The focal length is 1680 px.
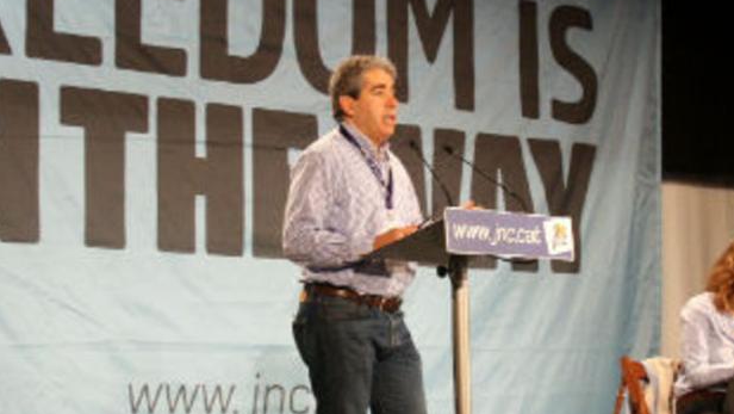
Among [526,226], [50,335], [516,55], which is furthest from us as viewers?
[516,55]

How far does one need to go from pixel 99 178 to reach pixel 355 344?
8.95 feet

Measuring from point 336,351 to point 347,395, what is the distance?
0.11 metres

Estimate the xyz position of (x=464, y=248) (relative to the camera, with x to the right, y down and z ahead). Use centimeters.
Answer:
(21, 9, 361)

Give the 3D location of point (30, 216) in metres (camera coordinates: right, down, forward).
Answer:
(-1.24, 0.04, 6.28)

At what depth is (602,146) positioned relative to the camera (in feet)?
25.9

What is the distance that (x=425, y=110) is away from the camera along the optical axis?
733 centimetres

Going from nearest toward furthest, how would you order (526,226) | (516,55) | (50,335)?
(526,226) < (50,335) < (516,55)

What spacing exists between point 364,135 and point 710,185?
4.97 metres

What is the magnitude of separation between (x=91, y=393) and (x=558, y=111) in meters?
2.64

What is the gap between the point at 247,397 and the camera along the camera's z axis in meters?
6.73

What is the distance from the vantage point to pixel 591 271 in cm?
776

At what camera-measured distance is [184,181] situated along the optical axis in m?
6.66

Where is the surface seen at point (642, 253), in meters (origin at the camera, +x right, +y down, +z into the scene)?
(1.31, 0.22, 7.96)

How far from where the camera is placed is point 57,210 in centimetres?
634

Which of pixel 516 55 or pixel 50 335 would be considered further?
pixel 516 55

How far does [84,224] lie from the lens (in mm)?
6394

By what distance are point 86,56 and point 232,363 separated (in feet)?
4.36

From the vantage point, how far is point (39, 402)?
624cm

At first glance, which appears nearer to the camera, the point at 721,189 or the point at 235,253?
the point at 235,253

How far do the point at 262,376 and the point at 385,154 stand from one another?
2759 mm

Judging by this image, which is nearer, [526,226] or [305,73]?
[526,226]

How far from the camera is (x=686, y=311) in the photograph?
5.08 meters
